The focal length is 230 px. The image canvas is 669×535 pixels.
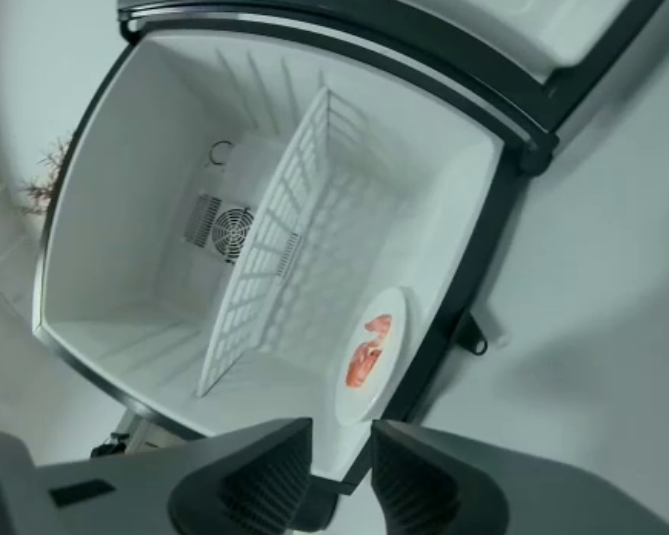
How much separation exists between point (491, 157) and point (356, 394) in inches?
10.48

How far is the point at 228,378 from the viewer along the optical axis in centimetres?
26.6

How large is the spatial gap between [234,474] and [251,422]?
211mm

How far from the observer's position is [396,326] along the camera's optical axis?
0.673 ft

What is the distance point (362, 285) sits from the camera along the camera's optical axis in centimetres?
38.8

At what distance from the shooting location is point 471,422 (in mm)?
141

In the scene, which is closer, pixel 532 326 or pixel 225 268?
pixel 532 326

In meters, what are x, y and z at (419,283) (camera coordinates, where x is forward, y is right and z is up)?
(0.219, 0.083, -0.014)

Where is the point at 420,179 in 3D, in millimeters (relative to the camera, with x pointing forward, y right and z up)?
(308, 117, 125)

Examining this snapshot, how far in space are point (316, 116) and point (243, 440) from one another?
0.276 meters

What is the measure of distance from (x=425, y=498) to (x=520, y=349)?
13.4cm

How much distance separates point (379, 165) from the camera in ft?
1.074

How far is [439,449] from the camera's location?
0.201 ft

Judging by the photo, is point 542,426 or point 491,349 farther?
point 491,349

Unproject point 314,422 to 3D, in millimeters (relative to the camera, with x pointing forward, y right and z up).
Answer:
(247, -26, -190)

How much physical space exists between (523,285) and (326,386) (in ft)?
1.012

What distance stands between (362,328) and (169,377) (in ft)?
0.797

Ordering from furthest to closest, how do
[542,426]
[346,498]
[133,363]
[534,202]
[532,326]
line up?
[346,498], [133,363], [534,202], [532,326], [542,426]

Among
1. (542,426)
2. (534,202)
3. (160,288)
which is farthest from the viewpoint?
(160,288)

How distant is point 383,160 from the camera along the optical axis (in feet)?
1.020

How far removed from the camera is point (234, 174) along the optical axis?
38.3cm

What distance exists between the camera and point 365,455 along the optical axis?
180 millimetres

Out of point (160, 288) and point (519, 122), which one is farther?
point (160, 288)
